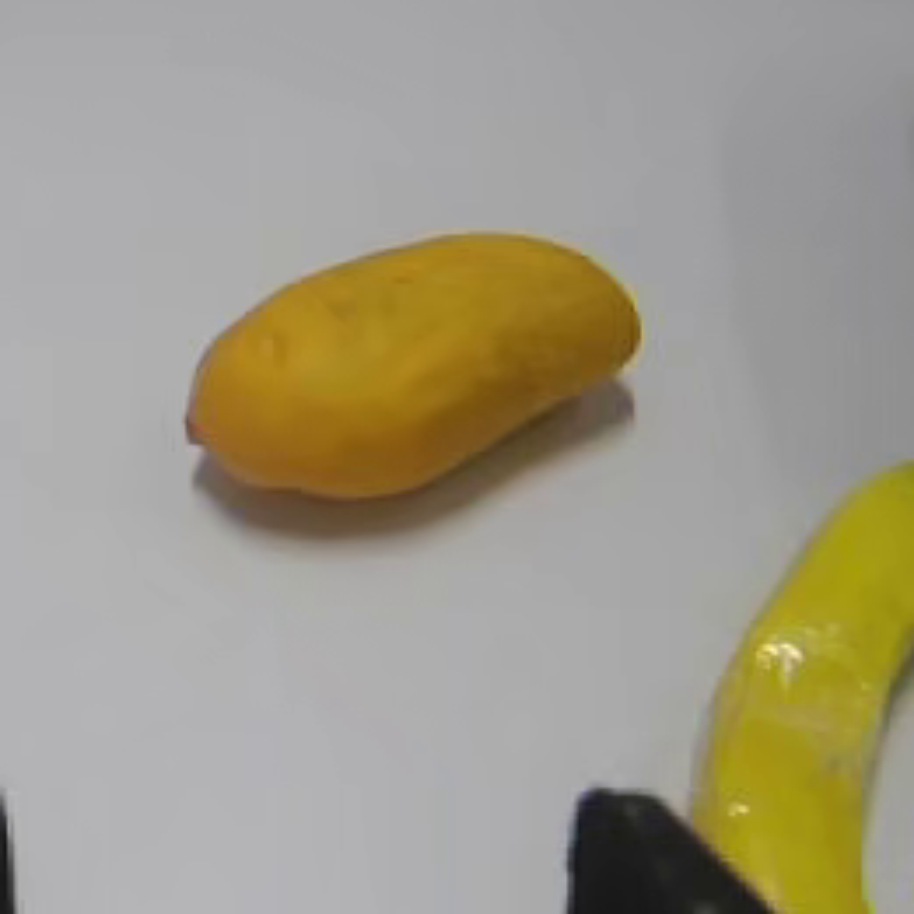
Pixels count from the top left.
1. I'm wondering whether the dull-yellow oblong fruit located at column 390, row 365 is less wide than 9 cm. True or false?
True
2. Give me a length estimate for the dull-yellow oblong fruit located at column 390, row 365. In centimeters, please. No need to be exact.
10 cm
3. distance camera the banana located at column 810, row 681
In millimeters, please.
363 mm
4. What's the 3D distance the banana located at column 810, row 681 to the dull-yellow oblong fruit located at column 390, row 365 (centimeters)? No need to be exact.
11 cm
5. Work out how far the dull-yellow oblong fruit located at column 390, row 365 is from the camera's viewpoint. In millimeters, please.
391 mm
